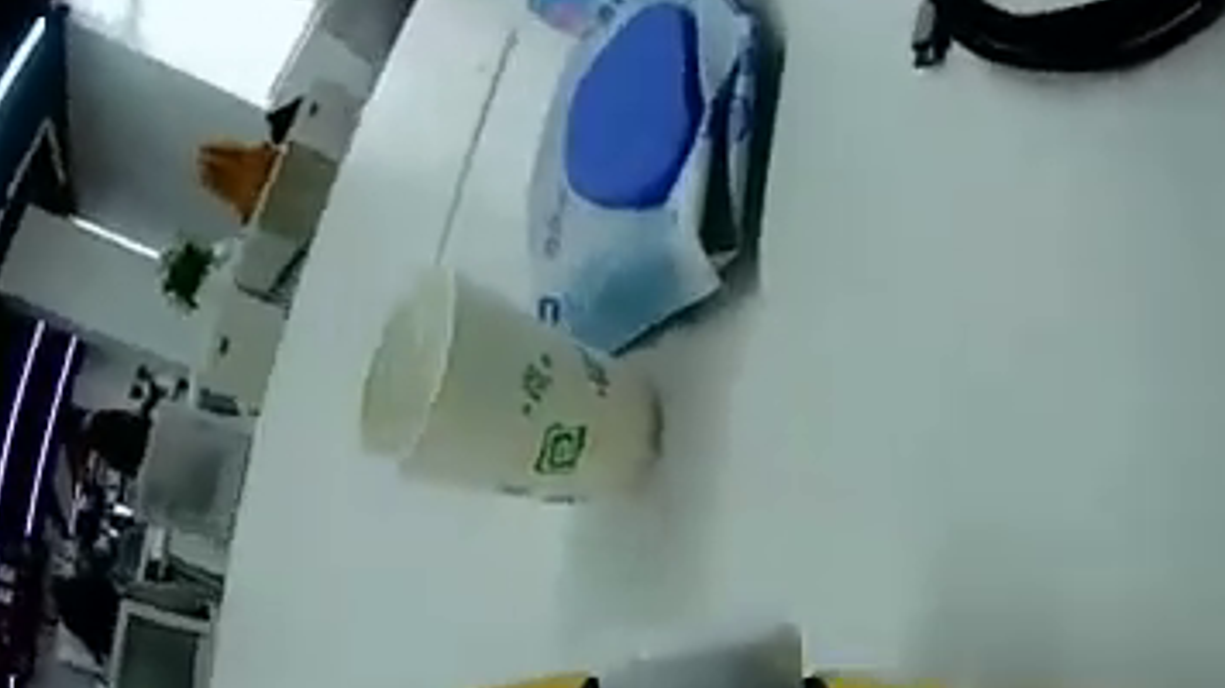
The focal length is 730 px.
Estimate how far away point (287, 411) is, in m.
0.735
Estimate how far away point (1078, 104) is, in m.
0.173
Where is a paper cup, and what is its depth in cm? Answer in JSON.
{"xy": [483, 397], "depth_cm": 19.5}
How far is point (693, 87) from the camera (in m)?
0.283
